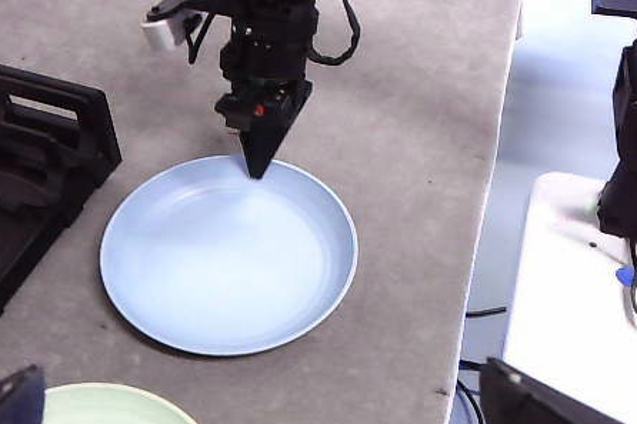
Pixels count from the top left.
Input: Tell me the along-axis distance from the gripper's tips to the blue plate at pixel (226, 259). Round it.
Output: approximately 37 centimetres
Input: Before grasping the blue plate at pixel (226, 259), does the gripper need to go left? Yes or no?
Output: yes
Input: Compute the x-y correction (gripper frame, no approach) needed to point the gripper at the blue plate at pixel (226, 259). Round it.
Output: 3 centimetres left / 12 centimetres down
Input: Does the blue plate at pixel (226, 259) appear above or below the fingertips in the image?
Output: above
